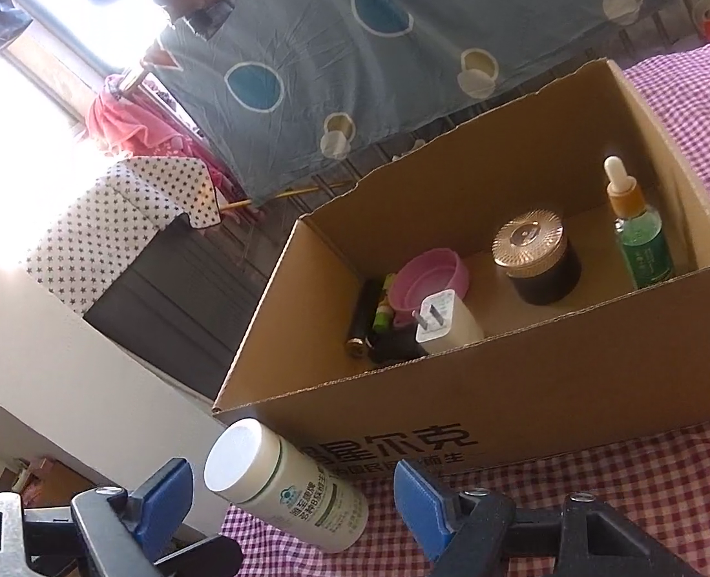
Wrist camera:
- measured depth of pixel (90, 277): 106.6 cm.
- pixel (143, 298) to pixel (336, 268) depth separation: 74.0 cm.
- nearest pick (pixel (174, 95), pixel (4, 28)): Pixel (4, 28).
